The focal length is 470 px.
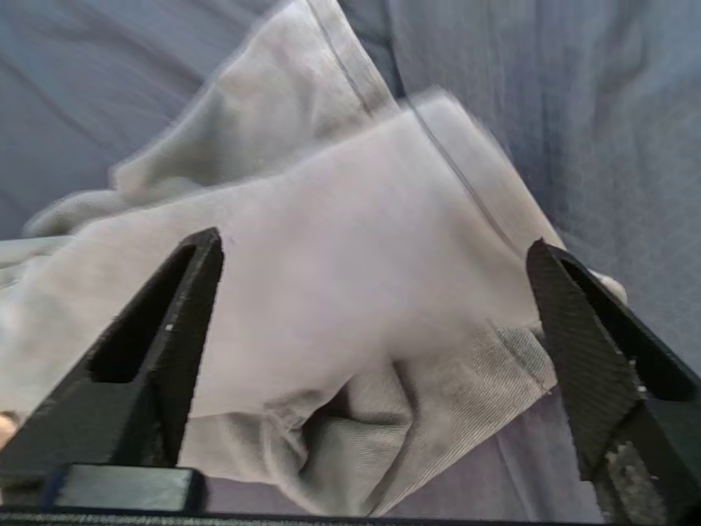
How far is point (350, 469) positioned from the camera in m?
0.265

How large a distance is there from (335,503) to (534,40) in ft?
0.929

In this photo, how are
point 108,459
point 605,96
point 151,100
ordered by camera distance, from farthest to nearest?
point 151,100
point 605,96
point 108,459

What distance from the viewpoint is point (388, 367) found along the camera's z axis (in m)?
0.275

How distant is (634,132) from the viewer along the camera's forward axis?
0.808 ft

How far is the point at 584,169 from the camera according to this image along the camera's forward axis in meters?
0.255

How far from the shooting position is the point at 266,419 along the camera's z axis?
27.4 cm

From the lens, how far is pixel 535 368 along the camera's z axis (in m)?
0.246

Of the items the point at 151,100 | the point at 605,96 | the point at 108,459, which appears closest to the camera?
the point at 108,459

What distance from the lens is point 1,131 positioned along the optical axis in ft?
1.570

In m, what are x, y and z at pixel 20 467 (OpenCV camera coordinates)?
(-0.043, 0.026, 0.059)

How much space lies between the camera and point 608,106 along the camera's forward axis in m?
0.252

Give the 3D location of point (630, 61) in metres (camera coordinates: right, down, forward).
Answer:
(0.146, -0.105, 0.249)

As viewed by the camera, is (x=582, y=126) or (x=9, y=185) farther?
(x=9, y=185)

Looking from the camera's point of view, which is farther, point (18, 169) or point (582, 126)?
point (18, 169)

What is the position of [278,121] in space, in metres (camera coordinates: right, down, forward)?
(-0.047, -0.093, 0.307)

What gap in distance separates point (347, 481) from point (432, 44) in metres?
0.264

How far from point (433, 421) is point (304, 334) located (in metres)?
0.088

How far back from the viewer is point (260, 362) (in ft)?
0.881

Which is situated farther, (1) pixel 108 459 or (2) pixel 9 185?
(2) pixel 9 185

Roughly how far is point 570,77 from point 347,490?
0.259m

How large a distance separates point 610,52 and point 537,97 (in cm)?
4.1

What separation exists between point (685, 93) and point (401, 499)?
0.260 m
